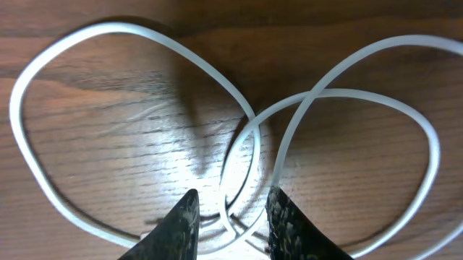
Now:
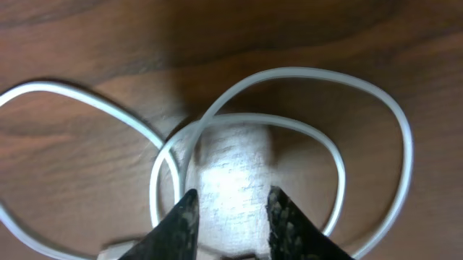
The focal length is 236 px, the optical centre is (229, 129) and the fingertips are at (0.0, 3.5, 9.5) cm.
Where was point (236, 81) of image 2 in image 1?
[361, 47]
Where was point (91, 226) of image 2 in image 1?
[141, 200]
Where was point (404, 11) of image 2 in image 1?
out of view
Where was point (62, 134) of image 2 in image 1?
[135, 90]
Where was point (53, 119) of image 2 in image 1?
[129, 71]
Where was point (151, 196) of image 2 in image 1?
[218, 174]
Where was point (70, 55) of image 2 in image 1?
out of view
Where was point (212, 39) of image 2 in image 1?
out of view
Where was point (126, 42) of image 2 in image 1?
out of view
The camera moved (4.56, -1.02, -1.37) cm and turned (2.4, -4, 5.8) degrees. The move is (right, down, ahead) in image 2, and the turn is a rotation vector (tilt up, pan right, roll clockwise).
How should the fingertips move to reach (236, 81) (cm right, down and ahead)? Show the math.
Match in image 1: (361, 47)
Lens distortion: small
With the camera's turn undone = (361, 47) rotated by (-2.4, 4, -5.8) degrees = (372, 41)
Disparity in x = 372 - 236 = 136 px
Pixels from centre = 372 - 229 = 143 px
Depth = (focal length * move right - pixels from centre * move ahead) / disparity = (236 * 4.56 - 143 * (-1.37)) / 136 = (1076.16 - (-195.91)) / 136 = 1272.07 / 136 = 9.4 cm
Right of the camera = (x - centre x) * depth / focal length = (236 - 229) * 9.4 / 236 = 0.3 cm
Down from the camera = (y - centre y) * depth / focal length = (81 - 129) * 9.4 / 236 = -1.9 cm
From the fingertips = (right, down, depth) - fingertips = (0.3, -1.9, 9.4) - (0.0, 3.5, 9.5) = (0.3, -5.4, -0.1) cm
Between the fingers? no
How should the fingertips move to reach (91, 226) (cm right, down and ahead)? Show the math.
Match in image 1: (141, 200)
Lens distortion: small
With the camera's turn undone = (141, 200) rotated by (-2.4, 4, -5.8) degrees = (166, 217)
Disparity in x = 166 - 91 = 75 px
Pixels from centre = 166 - 229 = -63 px
Depth = (focal length * move right - pixels from centre * move ahead) / disparity = (236 * 4.56 - (-63) * (-1.37)) / 75 = (1076.16 - 86.31) / 75 = 989.85 / 75 = 13.2 cm
Right of the camera ~ -7.8 cm
Down from the camera ~ 5.6 cm
From the fingertips = (right, down, depth) - fingertips = (-7.8, 5.6, 13.2) - (0.0, 3.5, 9.5) = (-7.8, 2.1, 3.7) cm
Between the fingers? no
